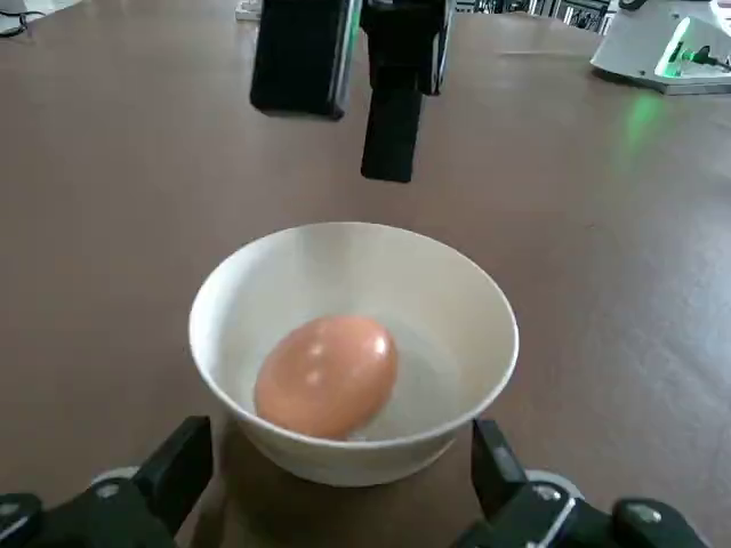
Query: Along the approach vector, what's the offset from the TCP to the bowl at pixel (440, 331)?
Result: 5.1 centimetres.
Query: Give the lateral move that would center the gripper on the egg.
Result: 0.6 centimetres to the left.
Query: How far does the arm still need to advance before the fingertips are even with the egg?
Result: 0.8 centimetres.
Query: What lateral offset do the fingertips have to make up to be aligned with the bowl?
Result: 4.1 centimetres to the right.
Query: In the camera's picture, would you move the gripper up or down to point at the egg?
Result: Up.
